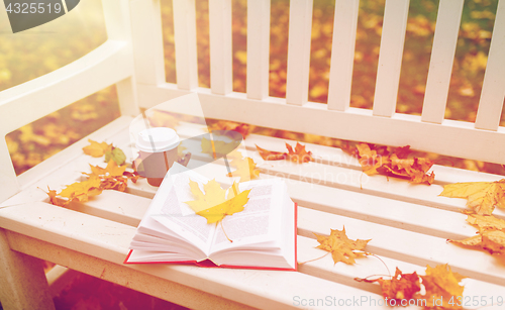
**From where this photo was taken, how far away is the yellow leaf at <216, 200>?
A. 91.1 centimetres
B. 47.0 centimetres
C. 176.8 centimetres
D. 24.2 centimetres**
A

**In the real world, how wide is the paper coffee cup at <157, 152>?
A. 4.0 centimetres
B. 8.1 centimetres**
B

**What depth does the camera see the book page at <254, 218> at?
A. 179.1 centimetres
B. 86.6 centimetres
C. 370.3 centimetres
D. 765.8 centimetres**
B

**What is the length of the open book at <209, 240> at its widest or tallest, whichever is longer?
A. 25.6 centimetres
B. 37.1 centimetres**
A

